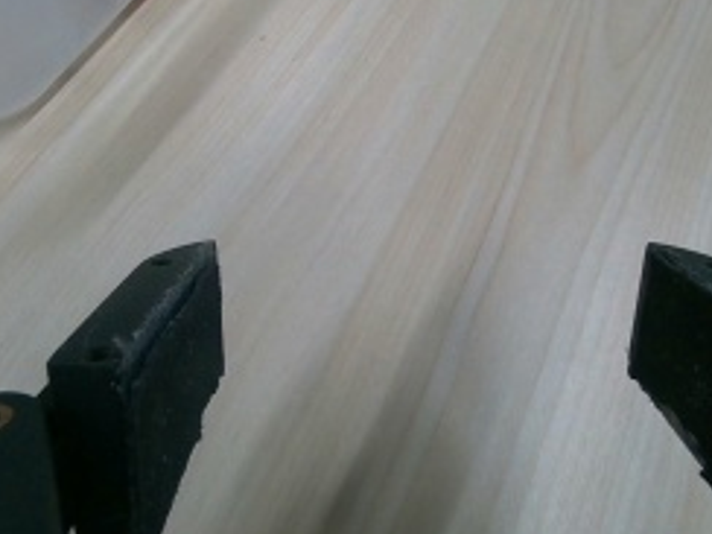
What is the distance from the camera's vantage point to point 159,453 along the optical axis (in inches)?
2.90

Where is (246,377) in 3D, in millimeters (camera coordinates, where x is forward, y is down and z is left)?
(138, 24, 23)

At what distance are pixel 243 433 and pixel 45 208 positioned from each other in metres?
0.069

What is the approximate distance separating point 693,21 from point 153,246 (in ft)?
0.591

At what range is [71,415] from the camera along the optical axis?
6.7 centimetres

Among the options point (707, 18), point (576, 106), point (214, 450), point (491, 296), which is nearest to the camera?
point (214, 450)

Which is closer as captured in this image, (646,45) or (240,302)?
(240,302)

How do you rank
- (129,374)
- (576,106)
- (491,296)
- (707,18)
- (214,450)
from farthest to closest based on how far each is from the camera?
(707,18) > (576,106) > (491,296) > (214,450) > (129,374)

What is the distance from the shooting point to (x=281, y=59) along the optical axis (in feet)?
0.563

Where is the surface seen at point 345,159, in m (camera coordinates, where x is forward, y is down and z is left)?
(0.162, -0.028, 0.003)

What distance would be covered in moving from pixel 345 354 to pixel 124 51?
100 millimetres

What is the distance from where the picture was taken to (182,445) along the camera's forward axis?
0.082m

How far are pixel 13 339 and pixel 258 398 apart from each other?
0.053 meters

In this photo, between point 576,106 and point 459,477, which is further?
point 576,106

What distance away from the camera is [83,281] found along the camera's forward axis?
141mm

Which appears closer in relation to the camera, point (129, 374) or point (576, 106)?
point (129, 374)

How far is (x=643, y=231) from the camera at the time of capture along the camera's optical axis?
165 millimetres

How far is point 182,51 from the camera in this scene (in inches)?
6.64

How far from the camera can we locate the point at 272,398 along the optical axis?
0.137m

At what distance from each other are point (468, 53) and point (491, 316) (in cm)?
8.0

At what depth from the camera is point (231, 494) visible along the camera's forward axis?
5.06 inches

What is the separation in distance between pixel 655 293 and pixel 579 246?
71mm

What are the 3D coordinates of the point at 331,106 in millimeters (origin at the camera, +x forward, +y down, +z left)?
(168, -43, 7)
